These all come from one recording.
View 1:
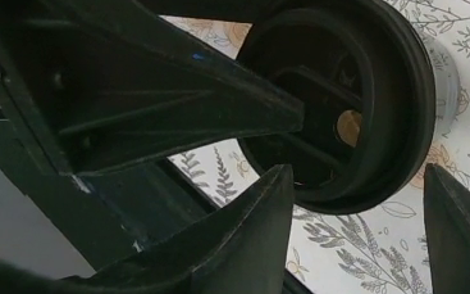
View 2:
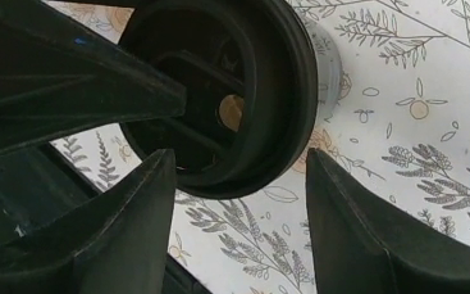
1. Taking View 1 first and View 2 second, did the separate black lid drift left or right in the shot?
left
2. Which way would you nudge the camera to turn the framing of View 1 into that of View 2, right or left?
right
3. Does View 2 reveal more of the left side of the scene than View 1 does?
no
